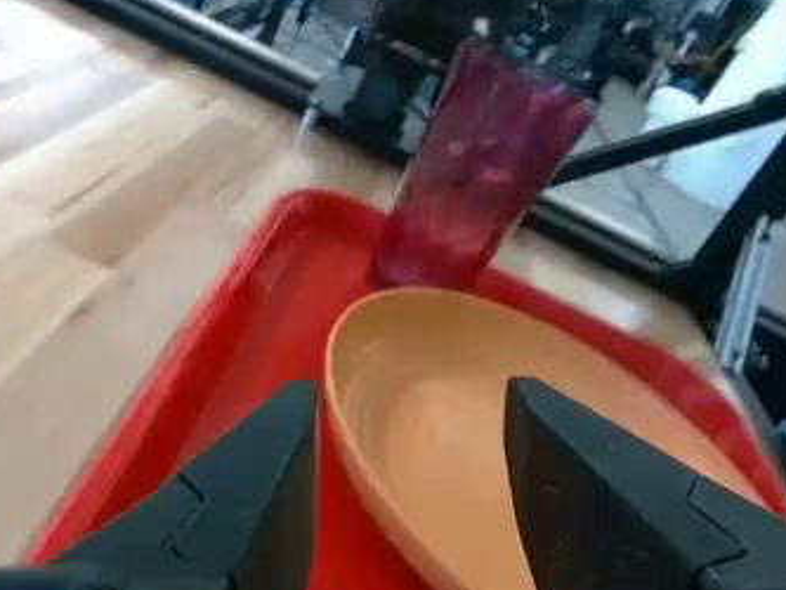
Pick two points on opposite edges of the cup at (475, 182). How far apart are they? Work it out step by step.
Real size ≈ 7.1 cm
Edge pixels: (419, 154), (526, 208)
Apparent size = √((526 - 419)² + (208 - 154)²) = 120 px
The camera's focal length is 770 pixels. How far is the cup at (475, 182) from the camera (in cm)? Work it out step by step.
Depth = focal length × real size / apparent size = 770 × 7.1 / 120 = 45.6 cm
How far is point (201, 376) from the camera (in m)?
0.339
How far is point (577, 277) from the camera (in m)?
0.698
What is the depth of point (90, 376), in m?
0.322
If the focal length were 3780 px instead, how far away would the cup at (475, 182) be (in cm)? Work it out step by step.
Depth = focal length × real size / apparent size = 3780 × 7.1 / 120 = 223.7 cm
